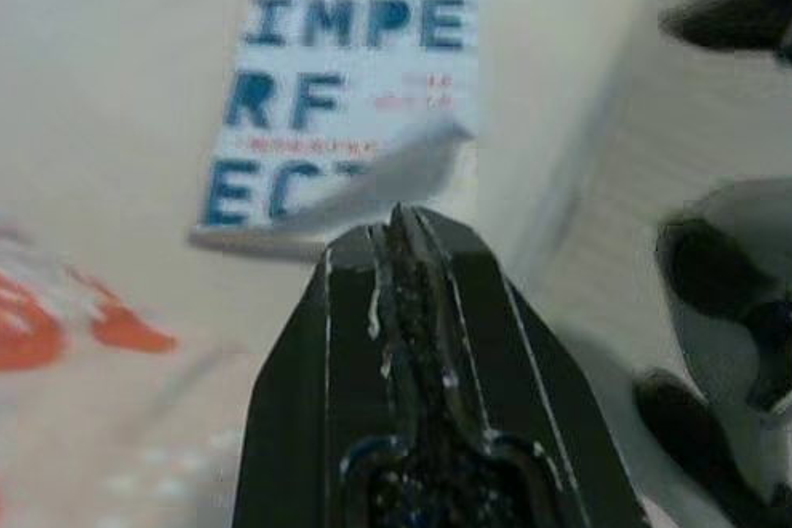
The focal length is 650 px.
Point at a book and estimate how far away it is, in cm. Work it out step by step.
Location: (351, 114)
Edges: (229, 94), (476, 101)
Apparent span = √((476 − 229)² + (101 − 94)²) = 247 px
Real span ≈ 13.4 cm
Depth = focal length × real span ÷ apparent span = 650 × 13.4 ÷ 247 = 35.3 cm
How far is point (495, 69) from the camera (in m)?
0.375
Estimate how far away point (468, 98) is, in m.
0.343
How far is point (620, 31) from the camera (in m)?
0.396
